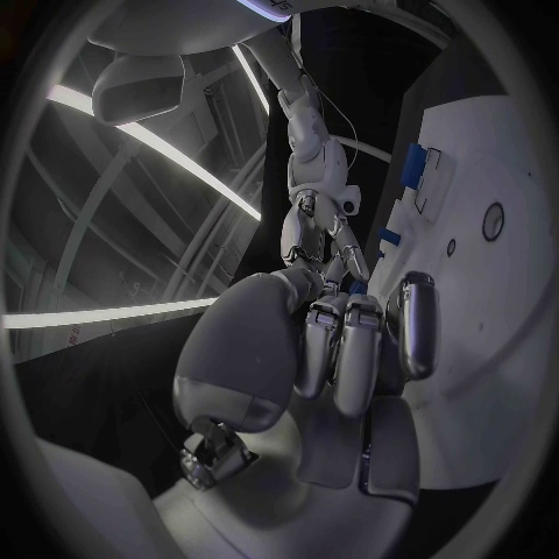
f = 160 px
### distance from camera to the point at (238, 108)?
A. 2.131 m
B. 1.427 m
A.

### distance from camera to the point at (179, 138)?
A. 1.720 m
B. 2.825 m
A.

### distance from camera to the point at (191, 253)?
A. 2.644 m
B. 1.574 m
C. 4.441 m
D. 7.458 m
A.

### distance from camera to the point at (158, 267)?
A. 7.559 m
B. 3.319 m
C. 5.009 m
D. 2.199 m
D.

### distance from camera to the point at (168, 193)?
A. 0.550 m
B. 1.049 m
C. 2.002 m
C.

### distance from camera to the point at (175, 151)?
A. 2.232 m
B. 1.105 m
B.

